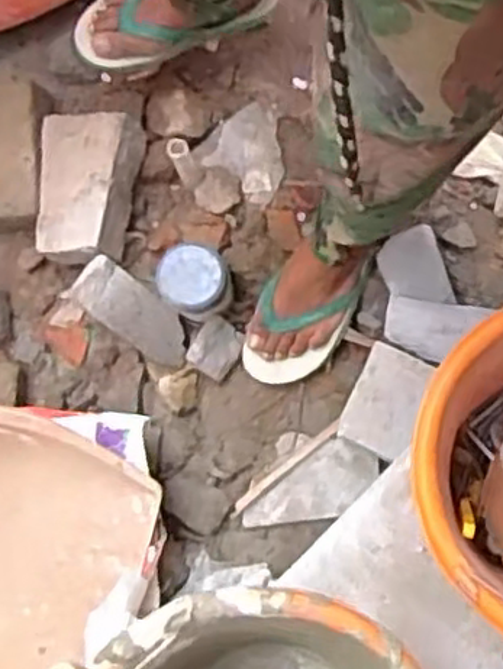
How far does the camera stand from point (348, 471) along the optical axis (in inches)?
48.85

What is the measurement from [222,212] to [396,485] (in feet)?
2.142

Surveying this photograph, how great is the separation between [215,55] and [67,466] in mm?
646

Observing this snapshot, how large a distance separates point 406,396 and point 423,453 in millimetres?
564

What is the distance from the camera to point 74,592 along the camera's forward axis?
121.2 centimetres

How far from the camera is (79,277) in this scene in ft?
4.151

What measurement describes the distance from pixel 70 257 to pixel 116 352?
14.9cm

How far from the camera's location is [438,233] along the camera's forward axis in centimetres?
127.4

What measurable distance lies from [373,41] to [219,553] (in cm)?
82.9

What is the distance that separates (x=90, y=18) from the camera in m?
1.255

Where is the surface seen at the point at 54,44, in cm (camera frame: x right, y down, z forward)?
(-28.9, -43.5, 141.7)

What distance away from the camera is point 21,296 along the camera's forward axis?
4.437 feet

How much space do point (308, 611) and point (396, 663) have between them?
6.7 centimetres

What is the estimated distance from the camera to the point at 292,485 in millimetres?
1257

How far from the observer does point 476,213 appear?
127.2 centimetres

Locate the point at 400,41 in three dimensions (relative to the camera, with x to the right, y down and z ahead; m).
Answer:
(0.098, -0.190, 0.581)

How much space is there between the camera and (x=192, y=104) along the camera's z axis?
1363 millimetres

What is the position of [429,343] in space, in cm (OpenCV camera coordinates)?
(23.9, 1.3, 118.3)

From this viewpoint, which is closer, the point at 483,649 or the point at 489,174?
the point at 483,649

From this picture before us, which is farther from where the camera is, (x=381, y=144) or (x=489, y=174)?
(x=489, y=174)

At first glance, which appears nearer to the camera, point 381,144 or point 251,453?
point 381,144
